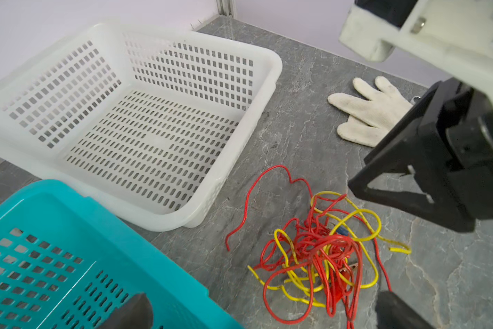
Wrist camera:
> If the photo were rotated 360 degrees, which side would the teal basket seen at (x=34, y=278) end up on, right or left?
A) left B) right
A
> A stop to keep the white glove seen at (x=379, y=111) from being dragged toward the gripper should go on which side of the white glove seen at (x=379, y=111), right or left, in the camera's view?
A) right B) left
B
